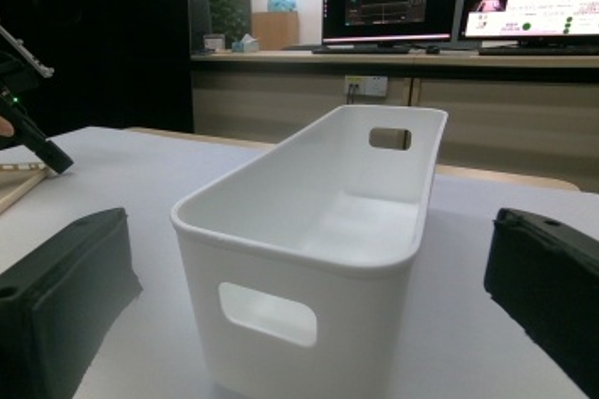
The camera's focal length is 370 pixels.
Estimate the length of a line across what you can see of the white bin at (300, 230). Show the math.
Physical span ~ 9.0 cm
Opposite edges: (172, 217), (409, 267)
Apparent span = sqrt((409 - 172)**2 + (267 - 217)**2) = 242 px
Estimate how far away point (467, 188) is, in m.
0.408
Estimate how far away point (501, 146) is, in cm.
139.4
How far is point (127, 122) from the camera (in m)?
1.650
